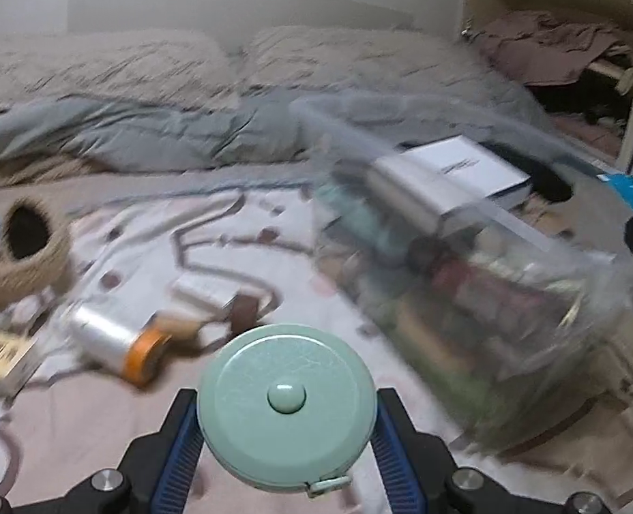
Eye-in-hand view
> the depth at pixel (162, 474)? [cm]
Approximately 7.5 centimetres
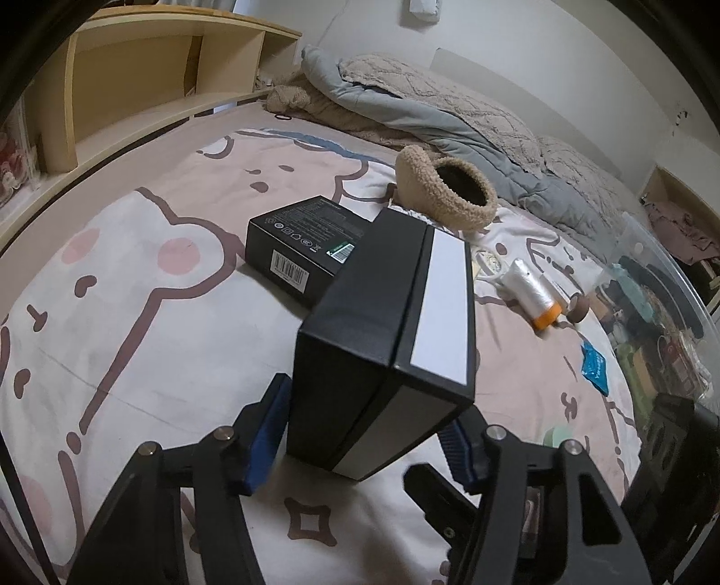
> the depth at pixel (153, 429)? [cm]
Approximately 11.1 centimetres
